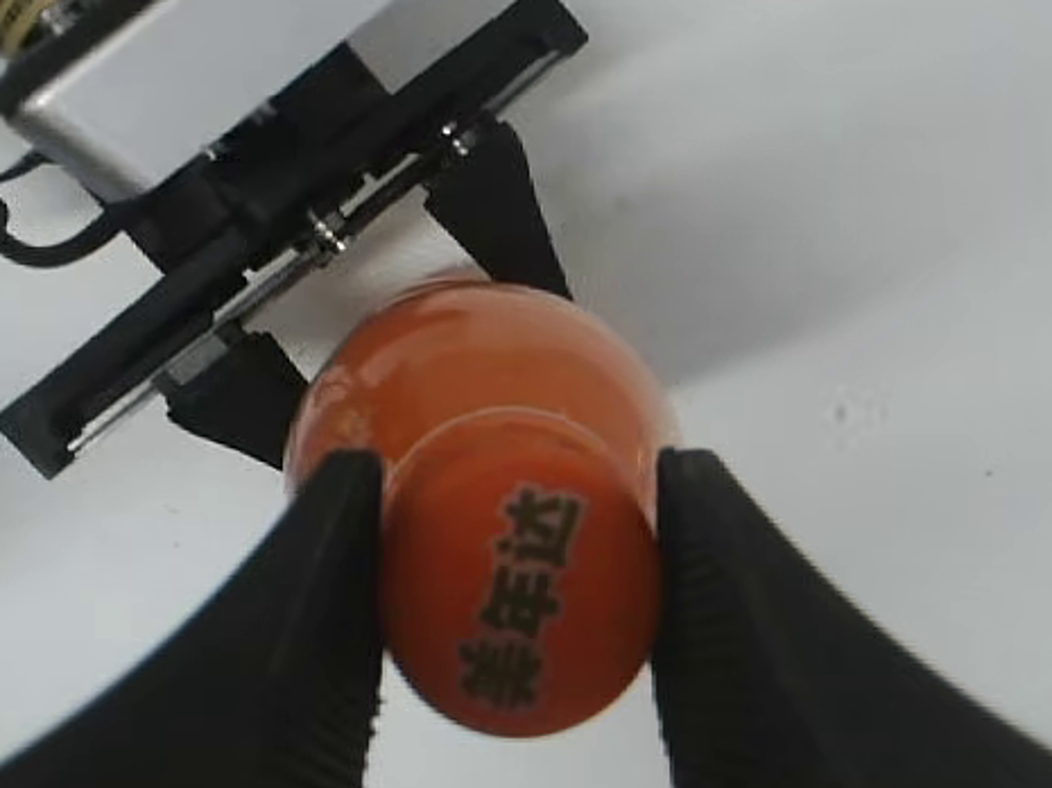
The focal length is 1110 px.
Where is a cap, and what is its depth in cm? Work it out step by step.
Pixel: (519, 587)
Edge pixels: (520, 410), (520, 737)
Size in pixels = 737 - 410 = 327 px
Actual size ≈ 3.2 cm
Distance = focal length * actual size / size in pixels = 1110 * 3.2 / 327 = 10.9 cm
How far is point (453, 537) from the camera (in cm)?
10.8
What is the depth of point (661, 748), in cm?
34.5
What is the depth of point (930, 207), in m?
0.34
